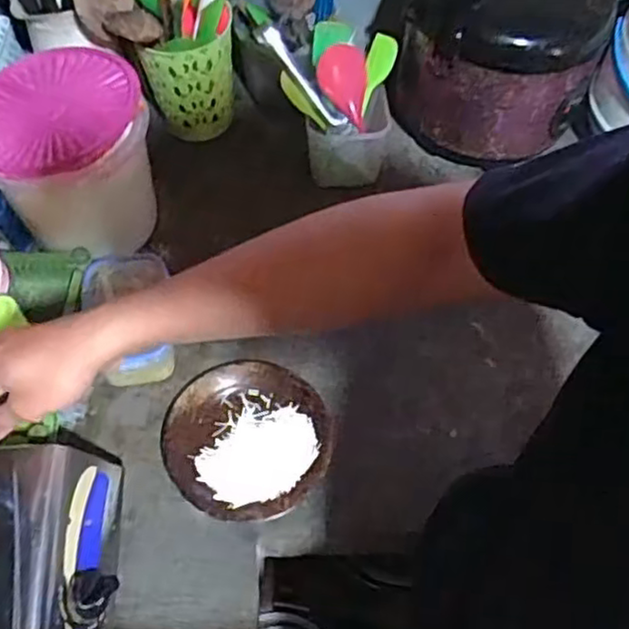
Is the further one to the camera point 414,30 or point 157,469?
point 414,30

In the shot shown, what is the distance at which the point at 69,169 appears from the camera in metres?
0.760

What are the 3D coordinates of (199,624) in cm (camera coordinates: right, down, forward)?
(-12.0, 32.2, 71.6)

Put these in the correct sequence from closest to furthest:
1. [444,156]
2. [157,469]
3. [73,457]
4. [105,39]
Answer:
1. [73,457]
2. [157,469]
3. [105,39]
4. [444,156]

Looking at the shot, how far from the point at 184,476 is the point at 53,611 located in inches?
7.76

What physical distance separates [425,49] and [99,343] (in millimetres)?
672

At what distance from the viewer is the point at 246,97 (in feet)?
3.685

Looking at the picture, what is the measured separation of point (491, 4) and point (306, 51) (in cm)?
24.7

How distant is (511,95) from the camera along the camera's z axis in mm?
899

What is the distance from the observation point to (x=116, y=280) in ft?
2.717

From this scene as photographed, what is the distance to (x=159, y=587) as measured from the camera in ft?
2.403

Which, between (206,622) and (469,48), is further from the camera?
(469,48)

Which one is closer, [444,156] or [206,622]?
[206,622]

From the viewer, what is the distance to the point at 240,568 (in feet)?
2.457

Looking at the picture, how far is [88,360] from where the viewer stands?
0.454 metres

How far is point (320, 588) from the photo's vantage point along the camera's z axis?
4.384 ft

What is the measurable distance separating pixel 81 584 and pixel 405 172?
0.703 m

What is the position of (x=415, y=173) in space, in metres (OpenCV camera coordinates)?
(0.150, -0.210, 1.036)

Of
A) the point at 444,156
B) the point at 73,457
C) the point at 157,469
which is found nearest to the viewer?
the point at 73,457

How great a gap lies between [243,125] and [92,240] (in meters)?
0.328

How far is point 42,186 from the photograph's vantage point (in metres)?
0.768

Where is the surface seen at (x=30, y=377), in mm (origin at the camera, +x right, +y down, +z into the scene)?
(-190, 42, 458)
